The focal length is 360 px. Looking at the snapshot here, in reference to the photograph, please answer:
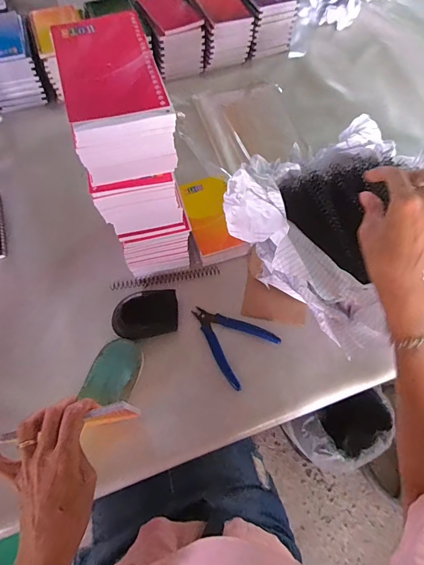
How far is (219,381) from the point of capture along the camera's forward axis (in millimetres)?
464

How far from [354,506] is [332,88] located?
3.625 feet

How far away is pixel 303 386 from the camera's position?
466 mm

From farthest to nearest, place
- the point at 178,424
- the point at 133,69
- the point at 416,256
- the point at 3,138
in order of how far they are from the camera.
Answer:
the point at 3,138 → the point at 178,424 → the point at 416,256 → the point at 133,69

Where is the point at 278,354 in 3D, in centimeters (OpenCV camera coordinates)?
(8.9, 9.6, 48.3)

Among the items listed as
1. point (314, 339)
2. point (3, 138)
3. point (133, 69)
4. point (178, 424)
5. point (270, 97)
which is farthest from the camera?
point (270, 97)

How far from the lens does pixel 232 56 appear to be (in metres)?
0.709

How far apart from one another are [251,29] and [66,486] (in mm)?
779

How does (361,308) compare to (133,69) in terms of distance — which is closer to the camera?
(133,69)

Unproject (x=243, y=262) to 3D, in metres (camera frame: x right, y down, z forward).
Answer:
(0.047, -0.030, 0.545)

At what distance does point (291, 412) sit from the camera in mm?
466

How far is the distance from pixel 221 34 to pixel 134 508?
2.668 ft

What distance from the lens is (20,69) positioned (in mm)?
620

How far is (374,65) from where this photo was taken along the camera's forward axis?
73.2 cm

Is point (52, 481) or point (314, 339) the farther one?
point (314, 339)

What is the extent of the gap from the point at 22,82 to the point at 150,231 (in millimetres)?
438

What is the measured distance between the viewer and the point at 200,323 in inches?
19.62

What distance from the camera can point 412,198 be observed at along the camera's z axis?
1.164 feet

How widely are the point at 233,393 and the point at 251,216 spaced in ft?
0.756

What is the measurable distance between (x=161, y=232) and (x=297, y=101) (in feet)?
1.502

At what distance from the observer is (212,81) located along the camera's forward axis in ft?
2.388

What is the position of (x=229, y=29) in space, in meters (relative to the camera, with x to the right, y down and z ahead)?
(0.032, -0.466, 0.668)

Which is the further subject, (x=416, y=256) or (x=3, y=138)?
(x=3, y=138)
